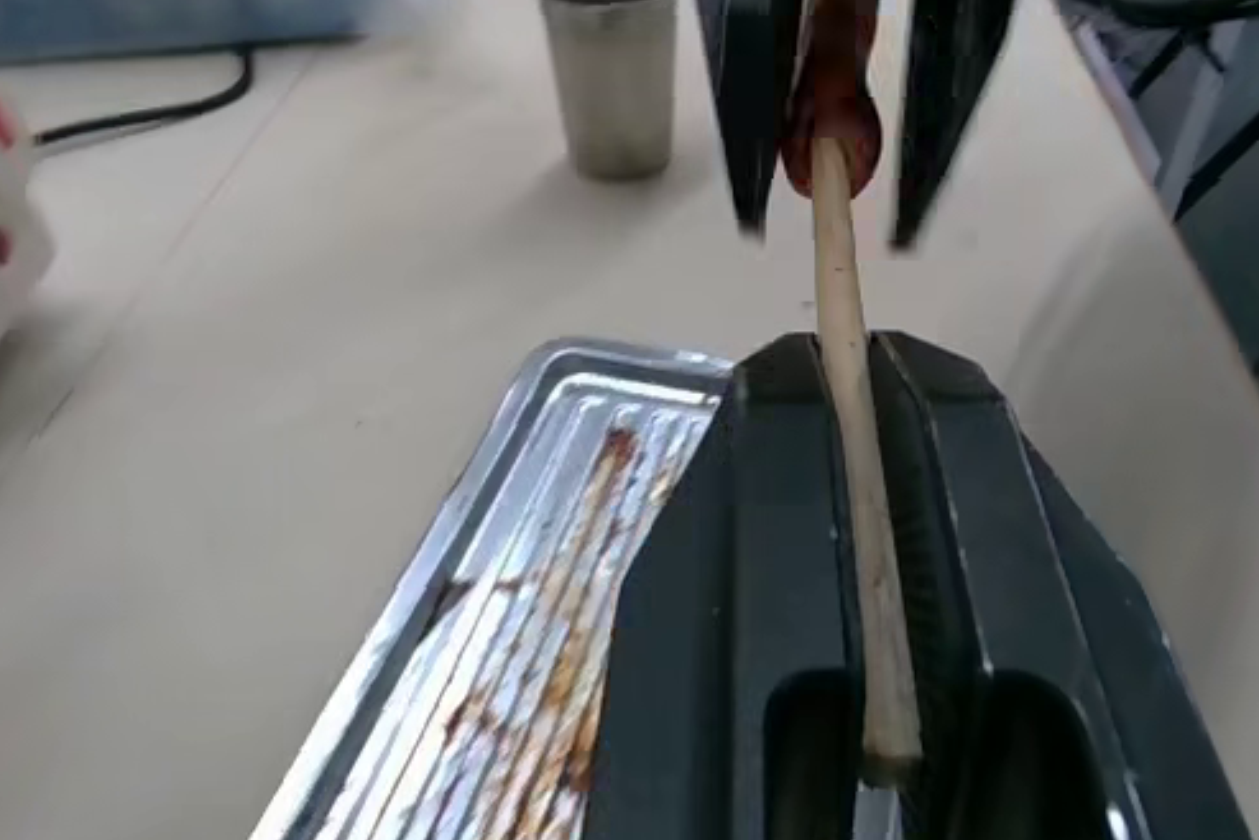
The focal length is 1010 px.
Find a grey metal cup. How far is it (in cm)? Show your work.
Position in the image: (611, 57)
Edges: (552, 65), (675, 65)
Apparent span = 675 - 552 = 123 px
Actual span ≈ 5.1 cm
Depth = focal length * actual span / apparent span = 1010 * 5.1 / 123 = 41.9 cm
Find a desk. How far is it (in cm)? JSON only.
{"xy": [264, 302], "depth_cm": 37.7}
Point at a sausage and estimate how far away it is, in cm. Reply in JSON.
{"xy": [833, 57], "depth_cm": 14.1}
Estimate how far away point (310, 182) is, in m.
0.440
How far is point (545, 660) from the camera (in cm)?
26.0
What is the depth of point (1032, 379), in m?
0.345
